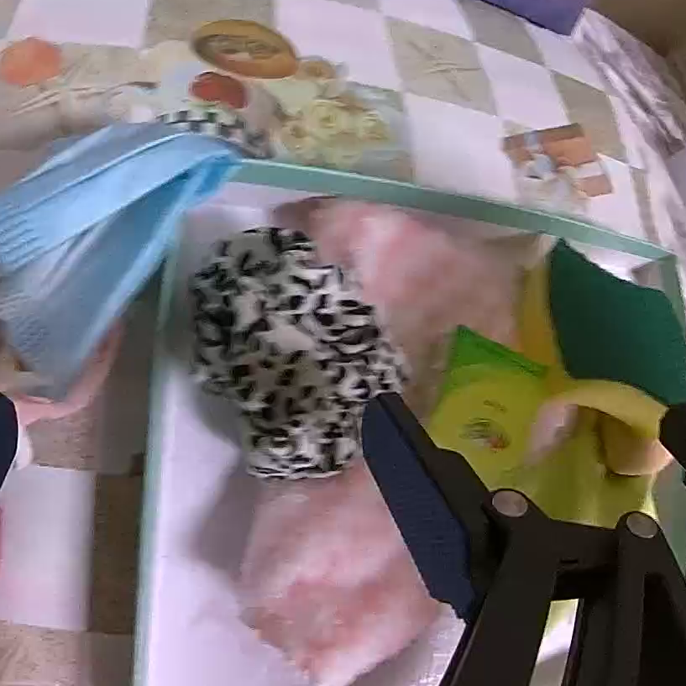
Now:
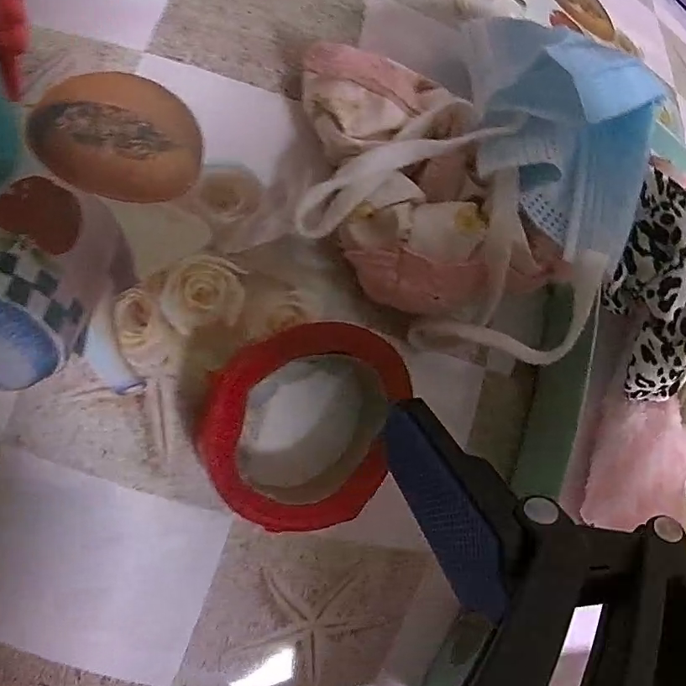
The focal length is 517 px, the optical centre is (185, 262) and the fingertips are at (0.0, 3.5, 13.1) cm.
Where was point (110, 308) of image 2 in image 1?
out of view
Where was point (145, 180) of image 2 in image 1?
out of view
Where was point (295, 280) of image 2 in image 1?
out of view
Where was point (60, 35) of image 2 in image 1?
out of view
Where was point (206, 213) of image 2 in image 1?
out of view
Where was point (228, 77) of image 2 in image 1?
out of view
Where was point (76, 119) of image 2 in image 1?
out of view
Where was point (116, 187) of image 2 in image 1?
out of view
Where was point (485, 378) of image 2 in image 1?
[97, 480]
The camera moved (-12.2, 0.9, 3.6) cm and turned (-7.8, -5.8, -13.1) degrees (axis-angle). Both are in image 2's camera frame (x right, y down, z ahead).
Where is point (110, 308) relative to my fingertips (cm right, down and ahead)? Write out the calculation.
In image 1: out of view, so can't triangulate
Depth by eye ≈ 13.6 cm
Right of the camera = (x - centre x) · depth / focal length = (110 - 185) · 13.6 / 517 = -2.0 cm
Down from the camera = (y - centre y) · depth / focal length = (308 - 262) · 13.6 / 517 = 1.2 cm
Offset = (right, down, depth) - fingertips = (-2.0, 1.2, 13.6) - (0.0, 3.5, 13.1) = (-2.0, -2.3, 0.5) cm
If I closed now, would that point be between the fingertips? no
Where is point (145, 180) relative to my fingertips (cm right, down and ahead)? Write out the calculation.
In image 1: out of view, so can't triangulate
Depth by eye ≈ 14.4 cm
Right of the camera = (x - centre x) · depth / focal length = (145 - 185) · 14.4 / 517 = -1.1 cm
Down from the camera = (y - centre y) · depth / focal length = (180 - 262) · 14.4 / 517 = -2.3 cm
Offset = (right, down, depth) - fingertips = (-1.1, -2.3, 14.4) - (0.0, 3.5, 13.1) = (-1.1, -5.8, 1.3) cm
If I closed now, would that point be between the fingertips? no
